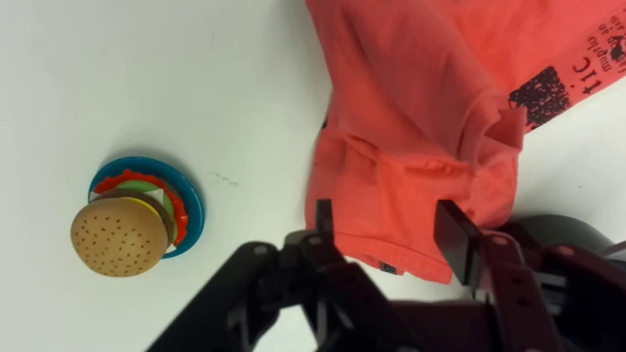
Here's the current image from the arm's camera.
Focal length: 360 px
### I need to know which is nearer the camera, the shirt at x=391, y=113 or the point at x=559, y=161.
the shirt at x=391, y=113

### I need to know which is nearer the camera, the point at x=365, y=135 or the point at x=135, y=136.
the point at x=365, y=135

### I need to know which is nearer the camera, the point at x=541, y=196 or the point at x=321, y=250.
the point at x=321, y=250

